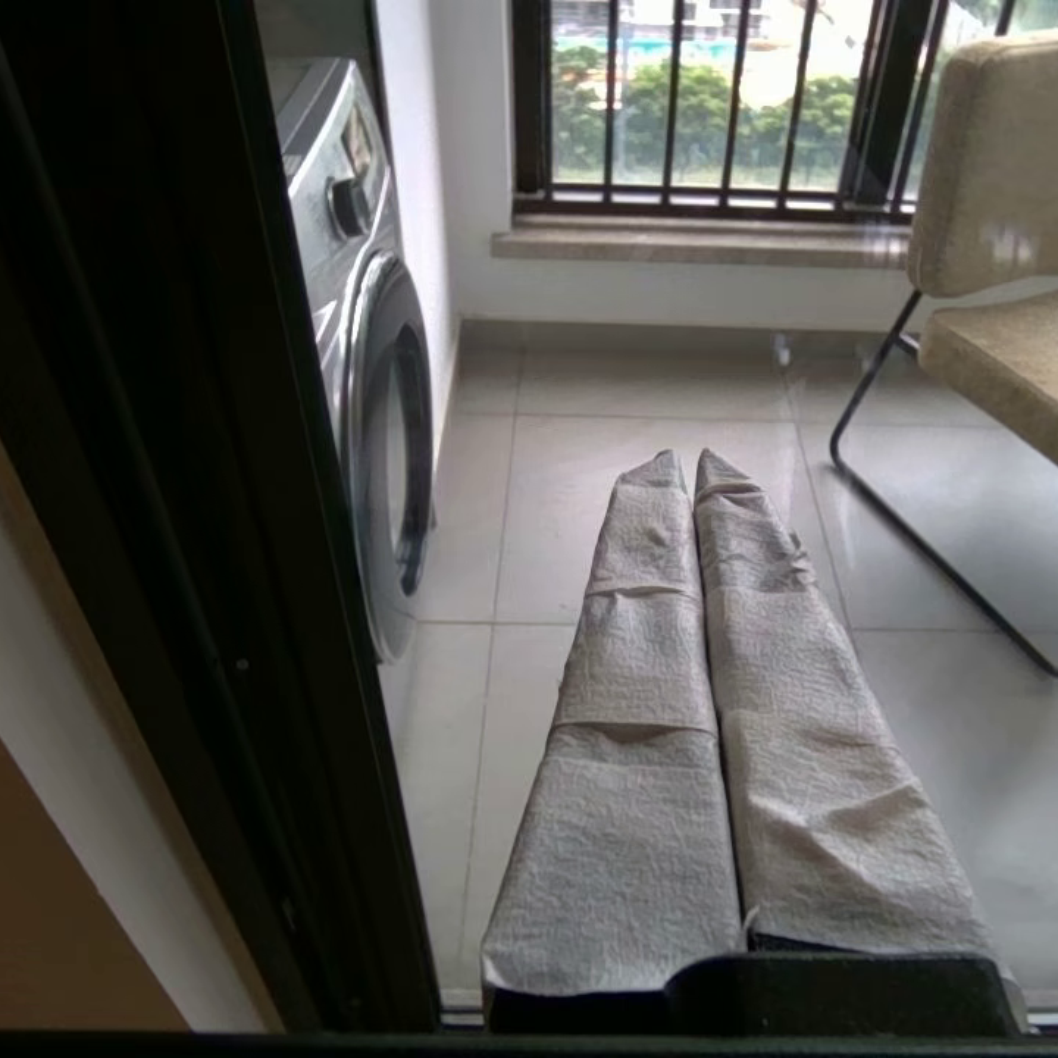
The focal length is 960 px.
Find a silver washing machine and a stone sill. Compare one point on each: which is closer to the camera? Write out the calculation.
Silver washing machine: pixel (341, 188), depth ≈ 90.8 cm
Stone sill: pixel (778, 244), depth ≈ 197.5 cm
Comparison: 90.8 < 197.5
Closer to the camera: silver washing machine
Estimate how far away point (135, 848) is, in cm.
54.4
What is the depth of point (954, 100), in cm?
140.5
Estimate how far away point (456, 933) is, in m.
1.17
